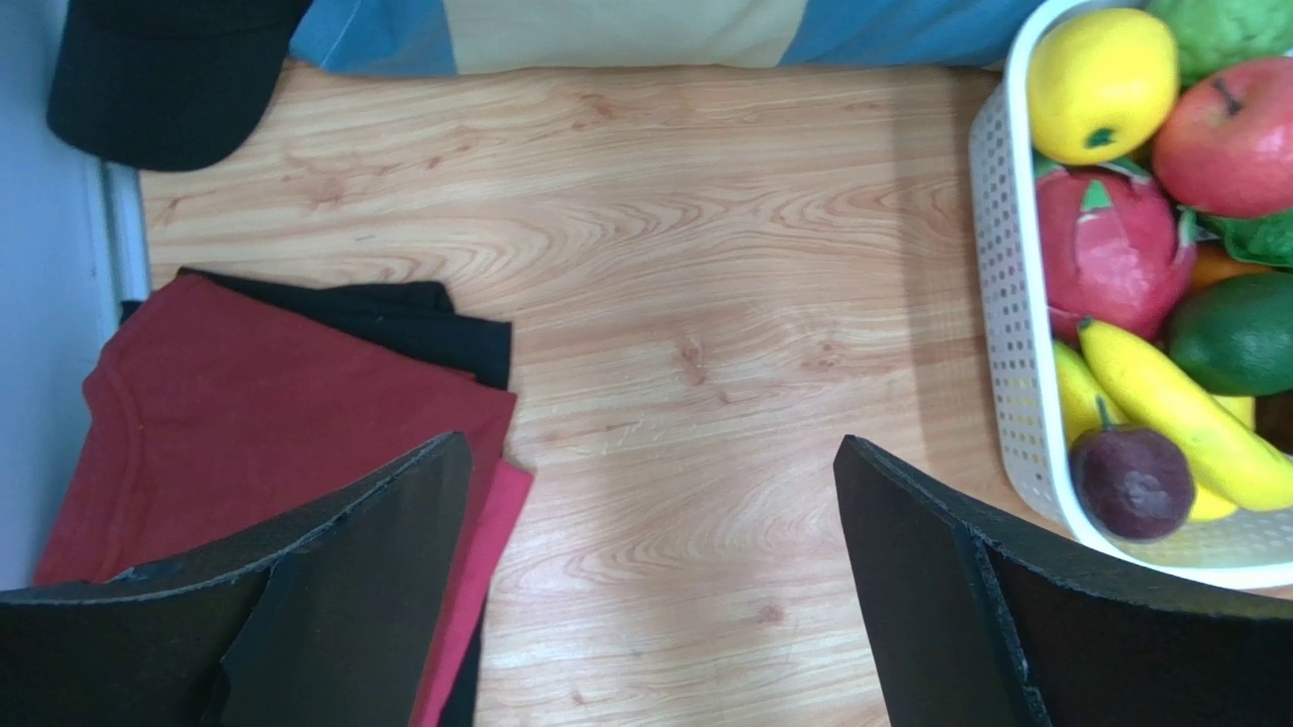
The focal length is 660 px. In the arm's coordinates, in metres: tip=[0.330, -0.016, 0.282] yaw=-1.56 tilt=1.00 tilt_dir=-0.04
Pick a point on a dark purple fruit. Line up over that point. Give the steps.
Dark purple fruit: at (1133, 483)
Going straight down, the gripper lands at: (616, 451)
Error right in the image ≈ 0.260 m
Error up in the image ≈ -0.014 m
Image right, in the arm's axes = (cos(yaw), sin(yaw)) = (cos(-1.56), sin(-1.56)) = (0.011, -1.000)
Image up, in the arm's axes = (-sin(yaw), cos(yaw)) = (1.000, 0.011)
Move = error right × image right + error up × image up = 0.260 × (0.011, -1.000) + (-0.014) × (1.000, 0.011) = (-0.011, -0.260) m
New position = tip + move = (0.330, -0.016) + (-0.011, -0.260) = (0.319, -0.276) m
Distance to move = √((-0.011)² + (-0.260)²) = 0.260 m
Already lined up (within 0.02 m)? 0.260 ≥ 0.02, so no
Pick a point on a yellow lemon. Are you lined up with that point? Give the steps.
Yellow lemon: at (1102, 64)
Going straight down, the gripper lands at: (616, 451)
Error right in the image ≈ 0.249 m
Error up in the image ≈ 0.205 m
Image right, in the arm's axes = (cos(yaw), sin(yaw)) = (cos(-1.56), sin(-1.56)) = (0.011, -1.000)
Image up, in the arm's axes = (-sin(yaw), cos(yaw)) = (1.000, 0.011)
Move = error right × image right + error up × image up = 0.249 × (0.011, -1.000) + 0.205 × (1.000, 0.011) = (0.208, -0.247) m
New position = tip + move = (0.330, -0.016) + (0.208, -0.247) = (0.538, -0.263) m
Distance to move = √(0.208² + (-0.247)²) = 0.323 m
Lined up (within 0.02 m)? 0.323 ≥ 0.02, so no
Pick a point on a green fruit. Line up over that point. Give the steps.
Green fruit: at (1232, 321)
Going straight down, the gripper lands at: (616, 451)
Error right in the image ≈ 0.319 m
Error up in the image ≈ 0.072 m
Image right, in the arm's axes = (cos(yaw), sin(yaw)) = (cos(-1.56), sin(-1.56)) = (0.011, -1.000)
Image up, in the arm's axes = (-sin(yaw), cos(yaw)) = (1.000, 0.011)
Move = error right × image right + error up × image up = 0.319 × (0.011, -1.000) + 0.072 × (1.000, 0.011) = (0.076, -0.318) m
New position = tip + move = (0.330, -0.016) + (0.076, -0.318) = (0.406, -0.334) m
Distance to move = √(0.076² + (-0.318)²) = 0.327 m
Already lined up (within 0.02 m)? 0.327 ≥ 0.02, so no
